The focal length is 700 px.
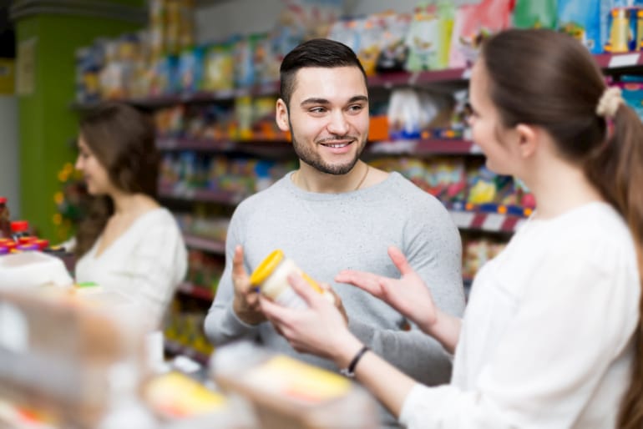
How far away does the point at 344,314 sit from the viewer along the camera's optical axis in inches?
60.0

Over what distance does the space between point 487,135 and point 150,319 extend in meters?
0.73

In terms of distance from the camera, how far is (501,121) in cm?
127

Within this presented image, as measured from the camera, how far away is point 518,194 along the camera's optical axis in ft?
10.8

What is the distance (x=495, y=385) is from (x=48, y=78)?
6.30m

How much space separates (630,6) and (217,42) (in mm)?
3142

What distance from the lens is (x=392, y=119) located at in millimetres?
3695

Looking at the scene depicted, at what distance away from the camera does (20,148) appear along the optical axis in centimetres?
700

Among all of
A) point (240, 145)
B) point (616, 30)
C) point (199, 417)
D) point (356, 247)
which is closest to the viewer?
point (199, 417)

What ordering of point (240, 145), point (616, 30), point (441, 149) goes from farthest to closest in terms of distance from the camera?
point (240, 145)
point (441, 149)
point (616, 30)

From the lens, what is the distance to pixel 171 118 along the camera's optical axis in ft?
18.2

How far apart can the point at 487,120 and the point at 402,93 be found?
2.45 metres

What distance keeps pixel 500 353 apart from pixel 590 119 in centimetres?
45

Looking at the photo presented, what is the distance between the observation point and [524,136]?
1251mm

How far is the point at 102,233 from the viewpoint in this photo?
3.23m

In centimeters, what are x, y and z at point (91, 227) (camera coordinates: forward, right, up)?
(326, -107, -6)

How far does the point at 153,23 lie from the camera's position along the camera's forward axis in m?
5.74

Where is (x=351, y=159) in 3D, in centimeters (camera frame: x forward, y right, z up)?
(189, 8, 15)

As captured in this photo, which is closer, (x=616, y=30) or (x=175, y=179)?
(x=616, y=30)

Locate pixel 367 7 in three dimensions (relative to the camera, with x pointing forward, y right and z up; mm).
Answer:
(4602, 299, 1357)

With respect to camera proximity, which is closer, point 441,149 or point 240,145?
point 441,149

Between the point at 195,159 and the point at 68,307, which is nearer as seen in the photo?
the point at 68,307

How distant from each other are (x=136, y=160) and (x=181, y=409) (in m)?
2.50
